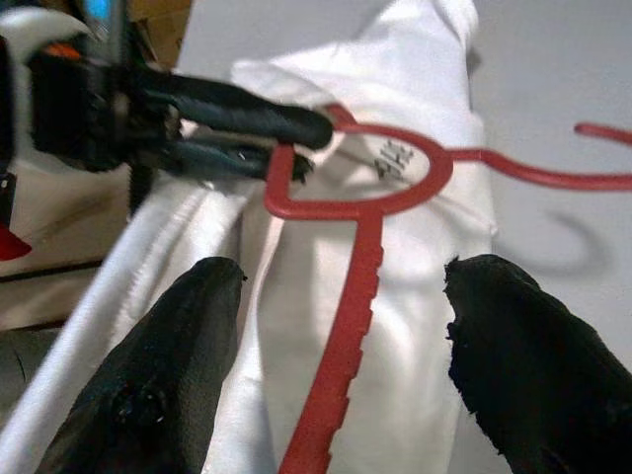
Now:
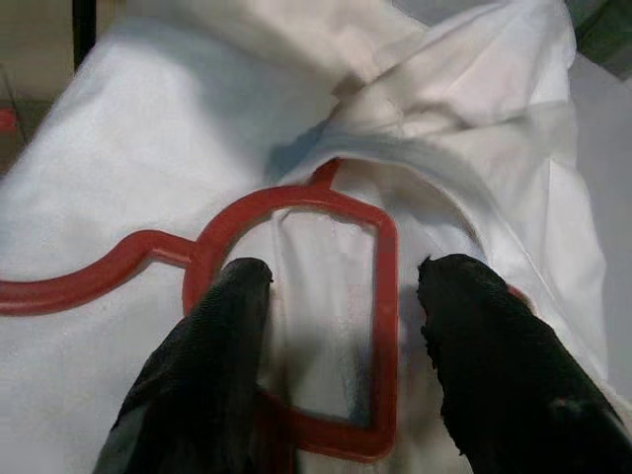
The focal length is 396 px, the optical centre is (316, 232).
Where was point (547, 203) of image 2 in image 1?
[448, 210]
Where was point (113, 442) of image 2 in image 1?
on the gripper
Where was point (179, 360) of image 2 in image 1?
on the gripper
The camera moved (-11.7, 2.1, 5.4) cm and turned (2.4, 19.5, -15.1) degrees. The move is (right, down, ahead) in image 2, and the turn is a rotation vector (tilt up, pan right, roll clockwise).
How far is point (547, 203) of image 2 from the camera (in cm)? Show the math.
Match in image 1: (448, 210)
Lens distortion: small
Corrected for the turn = (448, 210) rotated by (-2.4, -19.5, 15.1) degrees = (309, 243)
Parallax in x = 309 − 547 = -238 px
Pixels from centre = 309 − 316 = -7 px
Depth = (focal length × move right − pixels from centre × move ahead) / parallax = (396 × (-11.7) − (-7) × 5.4) / (-238) = (-4633.2 − (-37.8)) / (-238) = -4595.4 / (-238) = 19.3 cm
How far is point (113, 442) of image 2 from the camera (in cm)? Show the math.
Match in image 1: it moves with the camera, so can't triangulate
Depth ≈ 5.6 cm
